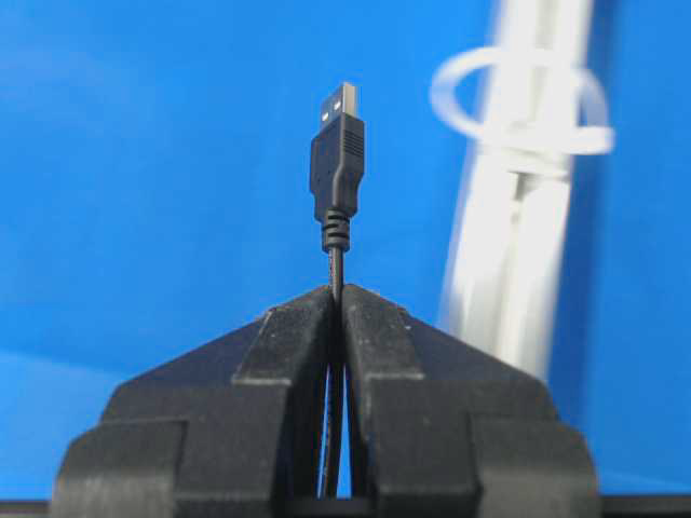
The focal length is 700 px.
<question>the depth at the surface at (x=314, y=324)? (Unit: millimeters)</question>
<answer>122 mm</answer>
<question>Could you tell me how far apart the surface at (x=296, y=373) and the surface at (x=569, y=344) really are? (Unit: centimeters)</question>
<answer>16.9 cm</answer>
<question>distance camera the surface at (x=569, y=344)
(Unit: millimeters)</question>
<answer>243 mm</answer>
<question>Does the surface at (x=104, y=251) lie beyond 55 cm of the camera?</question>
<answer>no</answer>
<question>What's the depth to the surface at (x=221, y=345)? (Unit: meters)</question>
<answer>0.110 m</answer>
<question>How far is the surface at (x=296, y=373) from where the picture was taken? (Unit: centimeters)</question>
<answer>9.8 cm</answer>
